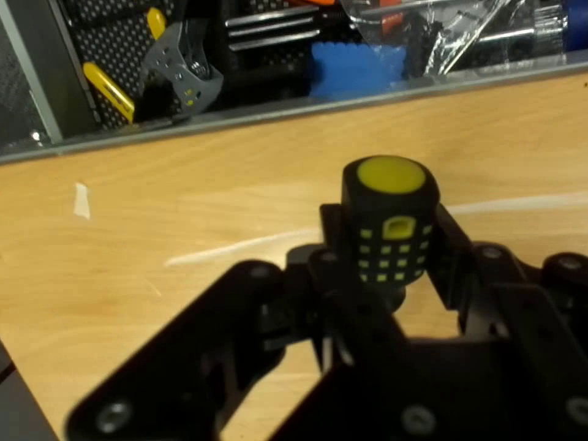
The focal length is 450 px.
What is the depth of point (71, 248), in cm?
28.2
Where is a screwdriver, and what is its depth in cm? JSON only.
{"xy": [389, 185], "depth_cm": 14.3}
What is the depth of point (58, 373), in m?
0.33
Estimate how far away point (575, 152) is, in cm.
20.1
